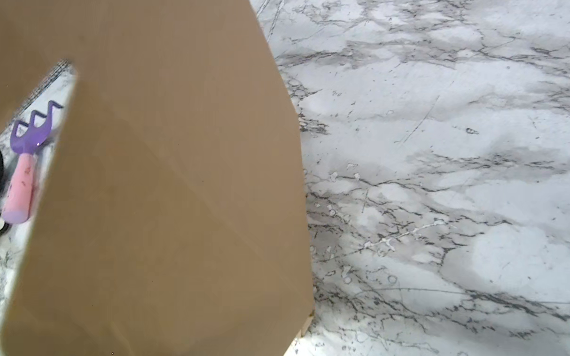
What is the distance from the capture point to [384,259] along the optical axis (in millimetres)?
219

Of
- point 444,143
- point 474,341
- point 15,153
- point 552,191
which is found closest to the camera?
point 474,341

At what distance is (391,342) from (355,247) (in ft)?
0.204

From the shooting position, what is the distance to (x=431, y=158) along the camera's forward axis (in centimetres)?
25.2

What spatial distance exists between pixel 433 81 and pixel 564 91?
8.9 cm

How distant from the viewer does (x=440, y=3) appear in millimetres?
347

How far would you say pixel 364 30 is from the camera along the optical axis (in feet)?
1.184

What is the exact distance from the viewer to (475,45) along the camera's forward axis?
301mm

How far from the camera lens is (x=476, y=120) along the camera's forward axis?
0.258 metres

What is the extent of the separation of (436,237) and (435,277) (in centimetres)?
2.7

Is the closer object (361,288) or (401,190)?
(361,288)

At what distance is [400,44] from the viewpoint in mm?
332

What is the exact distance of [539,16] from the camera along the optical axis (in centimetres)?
29.7

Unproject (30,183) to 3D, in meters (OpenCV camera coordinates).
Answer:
(-0.330, 0.007, 0.389)

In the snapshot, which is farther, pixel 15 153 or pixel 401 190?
pixel 15 153

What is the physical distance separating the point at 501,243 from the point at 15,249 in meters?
0.472

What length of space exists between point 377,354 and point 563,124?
0.198 metres

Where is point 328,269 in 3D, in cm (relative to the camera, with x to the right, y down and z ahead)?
(3.0, 6.3, 22.6)

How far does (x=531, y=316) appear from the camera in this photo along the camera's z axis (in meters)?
0.179

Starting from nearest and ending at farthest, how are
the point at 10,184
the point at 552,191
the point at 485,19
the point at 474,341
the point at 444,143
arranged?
1. the point at 474,341
2. the point at 552,191
3. the point at 444,143
4. the point at 485,19
5. the point at 10,184

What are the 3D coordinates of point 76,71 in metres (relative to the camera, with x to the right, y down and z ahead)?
(-0.041, -0.019, 0.060)

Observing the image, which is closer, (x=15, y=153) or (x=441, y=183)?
(x=441, y=183)

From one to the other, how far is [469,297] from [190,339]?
0.172m
